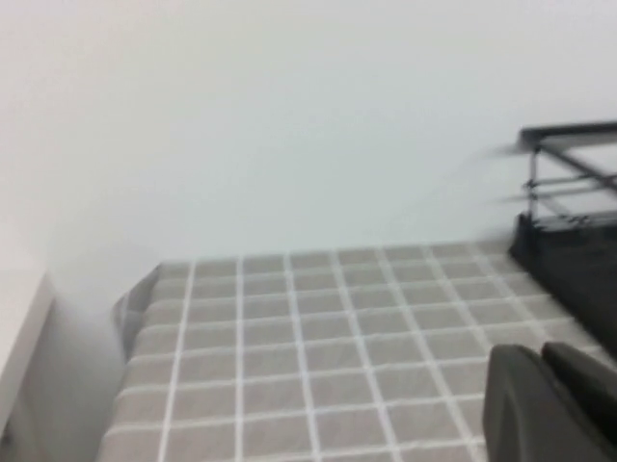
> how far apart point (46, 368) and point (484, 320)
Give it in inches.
18.6 in
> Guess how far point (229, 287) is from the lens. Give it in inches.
22.0 in
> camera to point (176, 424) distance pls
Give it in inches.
15.7 in
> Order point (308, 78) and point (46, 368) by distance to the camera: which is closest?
point (308, 78)
